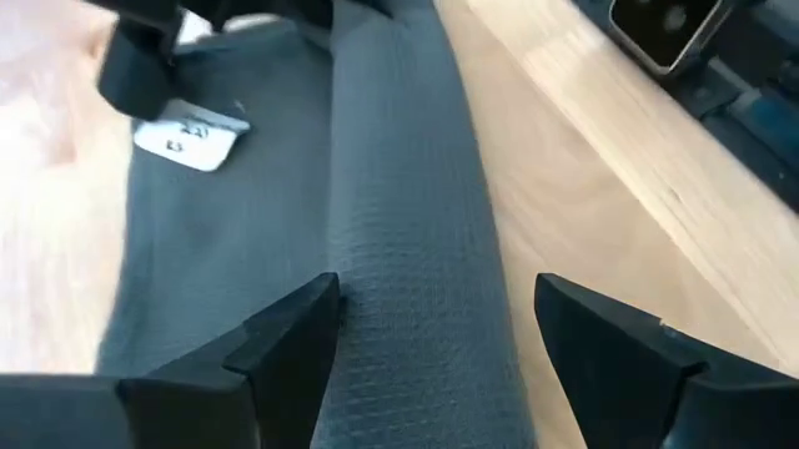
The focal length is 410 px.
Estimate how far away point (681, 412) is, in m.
0.06
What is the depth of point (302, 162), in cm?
18.9
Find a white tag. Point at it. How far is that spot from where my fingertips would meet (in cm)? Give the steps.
Where the fingertips would meet: pixel (440, 298), depth ~ 11.0 cm
White tag: pixel (187, 135), depth ~ 19.7 cm
Ahead = object depth - fingertip depth = 19.7 - 11.0 = 8.7 cm
Right of the fingertips ~ -11.5 cm
Down from the fingertips ~ -6.5 cm
Distance = sqrt(ahead**2 + right**2 + down**2) = sqrt(8.7**2 + (-11.5)**2 + (-6.5)**2) = 15.8 cm
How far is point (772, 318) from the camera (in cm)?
14.3
